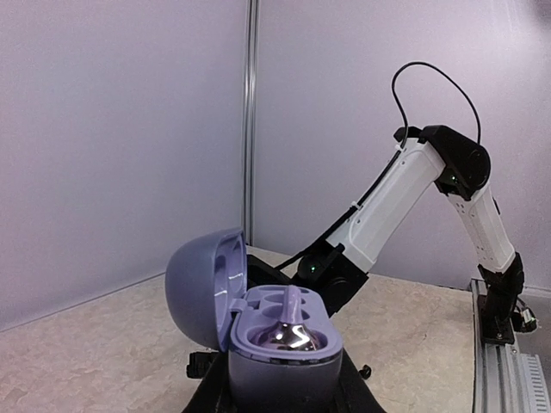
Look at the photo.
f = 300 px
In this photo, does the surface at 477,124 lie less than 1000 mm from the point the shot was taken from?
yes
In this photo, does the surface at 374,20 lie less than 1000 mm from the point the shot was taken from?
yes
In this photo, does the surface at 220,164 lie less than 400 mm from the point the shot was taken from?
no
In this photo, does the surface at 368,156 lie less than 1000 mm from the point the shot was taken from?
yes
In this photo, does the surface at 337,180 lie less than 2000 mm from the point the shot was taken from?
yes
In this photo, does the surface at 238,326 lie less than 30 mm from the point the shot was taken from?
no
